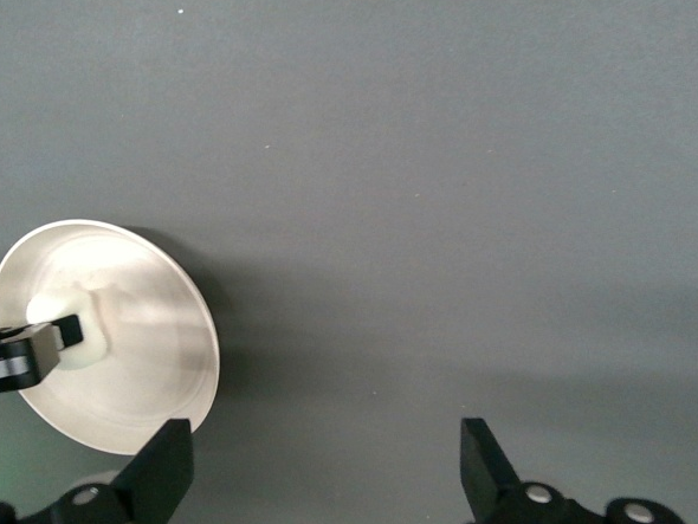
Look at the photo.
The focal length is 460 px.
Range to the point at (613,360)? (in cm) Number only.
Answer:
31.8
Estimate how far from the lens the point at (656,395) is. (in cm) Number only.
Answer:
31.9
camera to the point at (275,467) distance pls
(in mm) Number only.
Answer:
389
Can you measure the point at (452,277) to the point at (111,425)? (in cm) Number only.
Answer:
31.6
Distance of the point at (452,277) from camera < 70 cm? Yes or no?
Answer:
yes
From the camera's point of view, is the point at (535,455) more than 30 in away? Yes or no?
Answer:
no
